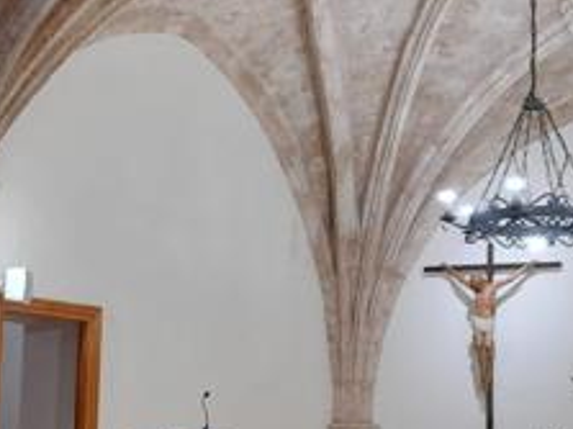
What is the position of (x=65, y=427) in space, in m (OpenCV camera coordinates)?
(-1.31, 1.26, 7.27)

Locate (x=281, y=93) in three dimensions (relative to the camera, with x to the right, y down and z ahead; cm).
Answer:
(-4, -90, 931)

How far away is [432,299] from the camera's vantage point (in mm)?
10330

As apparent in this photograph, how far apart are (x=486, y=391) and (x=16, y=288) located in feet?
15.1

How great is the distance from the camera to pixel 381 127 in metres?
9.65

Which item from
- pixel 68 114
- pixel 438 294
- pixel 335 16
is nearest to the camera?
pixel 68 114

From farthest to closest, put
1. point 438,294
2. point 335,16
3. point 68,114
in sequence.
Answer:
point 438,294
point 335,16
point 68,114

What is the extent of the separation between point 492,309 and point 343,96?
83.0 inches

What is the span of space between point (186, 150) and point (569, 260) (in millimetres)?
3334

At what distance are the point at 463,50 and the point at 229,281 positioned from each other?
242 centimetres

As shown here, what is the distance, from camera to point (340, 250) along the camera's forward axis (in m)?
10.1

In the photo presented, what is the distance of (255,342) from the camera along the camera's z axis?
910cm

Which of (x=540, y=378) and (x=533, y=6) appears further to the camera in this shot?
(x=540, y=378)

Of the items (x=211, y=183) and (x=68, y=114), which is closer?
(x=68, y=114)

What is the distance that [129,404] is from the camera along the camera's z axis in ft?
24.8

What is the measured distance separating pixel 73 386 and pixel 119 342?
0.41 meters

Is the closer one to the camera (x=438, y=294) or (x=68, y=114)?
(x=68, y=114)

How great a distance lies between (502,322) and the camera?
395 inches

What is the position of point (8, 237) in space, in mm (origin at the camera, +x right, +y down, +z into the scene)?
(-1511, 126, 6695)

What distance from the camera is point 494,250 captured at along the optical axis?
10193 mm

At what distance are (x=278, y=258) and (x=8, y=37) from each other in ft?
15.2

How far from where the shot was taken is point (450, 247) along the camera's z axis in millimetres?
10334

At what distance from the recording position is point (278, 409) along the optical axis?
9375 mm
